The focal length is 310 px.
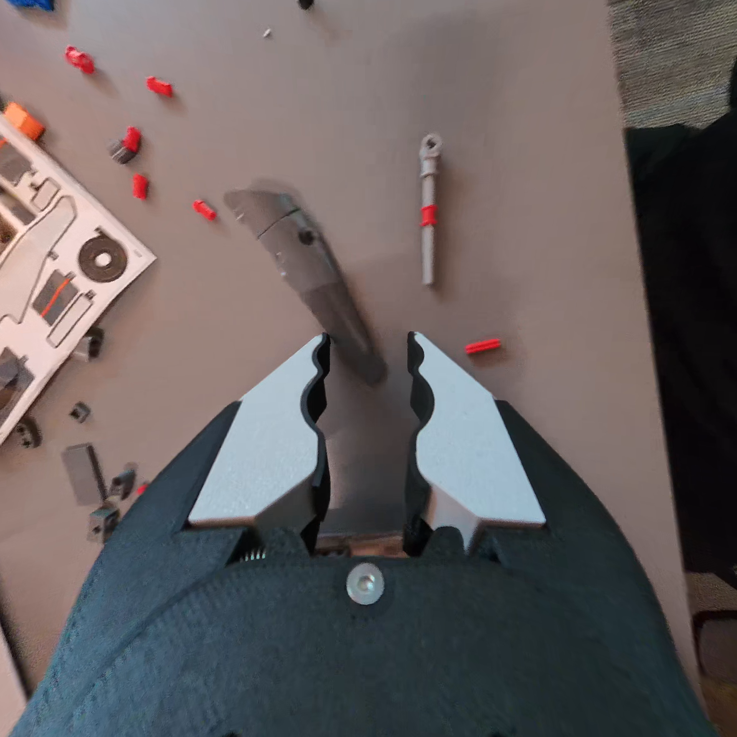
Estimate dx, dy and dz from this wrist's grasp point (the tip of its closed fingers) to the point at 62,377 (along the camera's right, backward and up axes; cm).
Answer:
(-16.7, -1.7, -2.0)

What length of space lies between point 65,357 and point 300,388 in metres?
0.15

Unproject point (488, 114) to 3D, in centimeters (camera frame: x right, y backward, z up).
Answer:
(5.4, -14.0, 11.5)

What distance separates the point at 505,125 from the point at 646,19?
46.20 inches

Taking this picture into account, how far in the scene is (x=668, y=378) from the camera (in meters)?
0.23

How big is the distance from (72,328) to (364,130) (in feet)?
0.57

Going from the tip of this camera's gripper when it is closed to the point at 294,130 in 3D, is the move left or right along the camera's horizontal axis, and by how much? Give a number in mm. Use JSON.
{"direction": "left", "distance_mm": 35}

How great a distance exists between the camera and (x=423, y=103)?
14.2 cm

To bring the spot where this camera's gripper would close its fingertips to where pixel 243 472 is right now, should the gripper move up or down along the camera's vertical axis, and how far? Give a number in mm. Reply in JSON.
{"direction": "down", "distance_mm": 39}

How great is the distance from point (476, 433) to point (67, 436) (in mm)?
216

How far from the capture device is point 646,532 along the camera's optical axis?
0.16 meters

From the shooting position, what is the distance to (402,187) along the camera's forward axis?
0.481 feet

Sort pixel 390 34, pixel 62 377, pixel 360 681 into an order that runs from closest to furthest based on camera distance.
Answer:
1. pixel 360 681
2. pixel 390 34
3. pixel 62 377

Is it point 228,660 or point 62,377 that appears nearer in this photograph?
point 228,660

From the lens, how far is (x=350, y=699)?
0.04m

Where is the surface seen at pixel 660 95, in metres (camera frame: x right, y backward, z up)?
(0.744, -0.789, 0.697)

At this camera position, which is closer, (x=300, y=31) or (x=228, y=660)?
(x=228, y=660)

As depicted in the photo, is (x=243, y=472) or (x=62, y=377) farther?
(x=62, y=377)

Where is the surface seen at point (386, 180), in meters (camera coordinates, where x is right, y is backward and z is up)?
(0.008, -0.147, 0.089)

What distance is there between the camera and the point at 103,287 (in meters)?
0.15

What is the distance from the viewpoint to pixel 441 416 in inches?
3.42

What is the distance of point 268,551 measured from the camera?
0.06 meters

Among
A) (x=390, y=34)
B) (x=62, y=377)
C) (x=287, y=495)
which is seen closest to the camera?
(x=287, y=495)

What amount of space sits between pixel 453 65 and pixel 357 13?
4.9 cm

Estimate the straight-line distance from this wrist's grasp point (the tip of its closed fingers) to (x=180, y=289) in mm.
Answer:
100

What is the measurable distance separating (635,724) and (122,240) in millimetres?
223

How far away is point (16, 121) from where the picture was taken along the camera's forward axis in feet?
0.48
